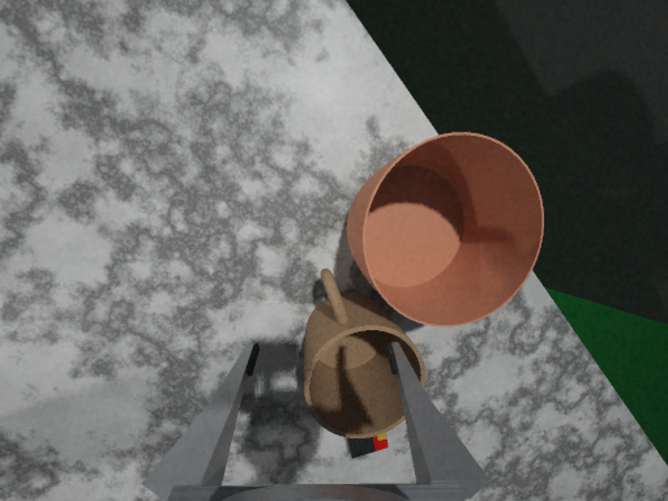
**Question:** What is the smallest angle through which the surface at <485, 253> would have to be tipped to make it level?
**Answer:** 87°.

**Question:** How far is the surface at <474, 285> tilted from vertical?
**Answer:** 2°.

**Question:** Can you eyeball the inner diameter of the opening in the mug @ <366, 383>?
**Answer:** 8.8 cm.

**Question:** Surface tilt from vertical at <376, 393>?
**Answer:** 1°.

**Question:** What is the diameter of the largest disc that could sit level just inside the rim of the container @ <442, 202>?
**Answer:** 13.4 cm.

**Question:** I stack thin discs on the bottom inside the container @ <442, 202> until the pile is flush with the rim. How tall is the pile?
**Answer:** 8.1 cm.

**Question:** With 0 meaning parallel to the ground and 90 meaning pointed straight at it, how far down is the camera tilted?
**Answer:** 78°.

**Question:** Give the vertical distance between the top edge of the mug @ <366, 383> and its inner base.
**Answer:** 7.9 cm.

